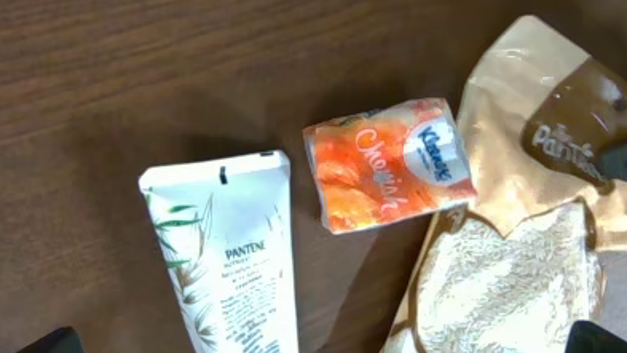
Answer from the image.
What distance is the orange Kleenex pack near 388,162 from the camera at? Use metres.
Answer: 0.25 metres
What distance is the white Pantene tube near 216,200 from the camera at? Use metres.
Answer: 0.22 metres
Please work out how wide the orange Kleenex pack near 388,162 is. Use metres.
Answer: 0.05 metres
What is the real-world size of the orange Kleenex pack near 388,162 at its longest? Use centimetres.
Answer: 7 centimetres
